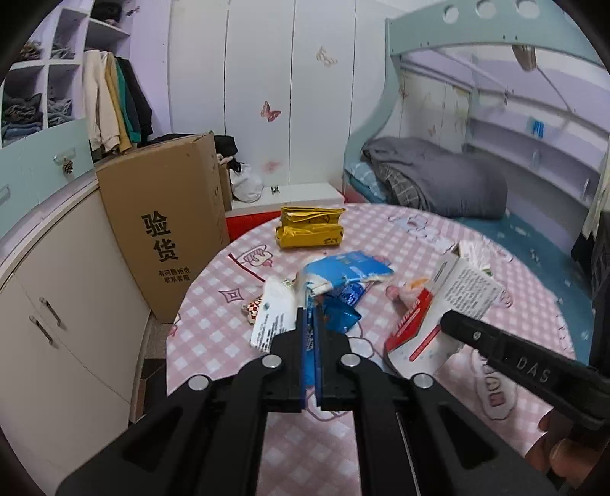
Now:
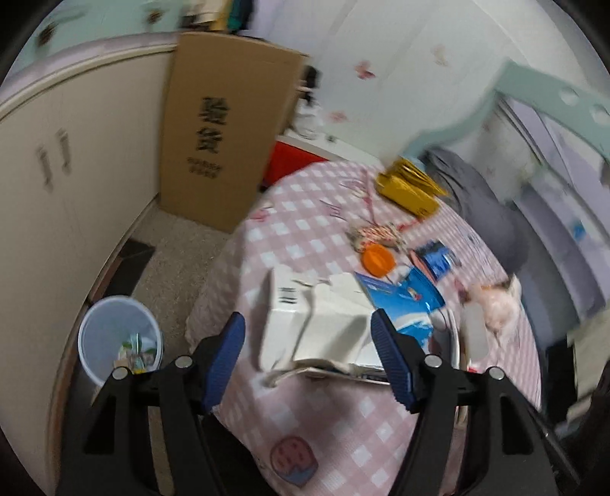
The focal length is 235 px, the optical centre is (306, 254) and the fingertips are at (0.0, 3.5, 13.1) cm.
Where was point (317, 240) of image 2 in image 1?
[216, 331]
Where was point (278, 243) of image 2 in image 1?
[186, 348]
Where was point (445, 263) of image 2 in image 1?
[356, 288]
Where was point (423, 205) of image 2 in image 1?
[324, 236]
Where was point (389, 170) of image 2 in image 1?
[280, 222]
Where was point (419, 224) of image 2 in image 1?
[335, 250]
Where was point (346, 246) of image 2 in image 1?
[243, 325]
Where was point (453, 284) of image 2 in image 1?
[383, 295]
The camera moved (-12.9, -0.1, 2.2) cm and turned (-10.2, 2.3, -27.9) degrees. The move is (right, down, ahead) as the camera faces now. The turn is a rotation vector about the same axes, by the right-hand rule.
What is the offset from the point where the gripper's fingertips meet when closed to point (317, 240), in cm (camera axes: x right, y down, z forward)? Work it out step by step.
Same point in image 1: (216, 331)
Lens distortion: too large to triangulate
Depth by eye ≈ 20.1 cm
Right of the camera = (x - centre x) * depth / focal length = (317 - 306) * 20.1 / 235 = 0.9 cm
Down from the camera = (y - centre y) * depth / focal length = (240 - 254) * 20.1 / 235 = -1.2 cm
Offset = (right, down, depth) - fingertips = (0.9, -1.2, 20.1) - (0.0, 3.5, 13.1) = (0.9, -4.7, 7.0) cm
Between the fingers? no
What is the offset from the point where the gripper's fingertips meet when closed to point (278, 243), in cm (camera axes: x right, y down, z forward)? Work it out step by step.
Same point in image 1: (186, 348)
Lens distortion: too large to triangulate
Depth by eye ≈ 18.1 cm
Right of the camera = (x - centre x) * depth / focal length = (278 - 306) * 18.1 / 235 = -2.2 cm
Down from the camera = (y - centre y) * depth / focal length = (243 - 254) * 18.1 / 235 = -0.8 cm
Offset = (right, down, depth) - fingertips = (-2.2, -0.8, 18.1) - (0.0, 3.5, 13.1) = (-2.2, -4.3, 5.0) cm
Between the fingers? no
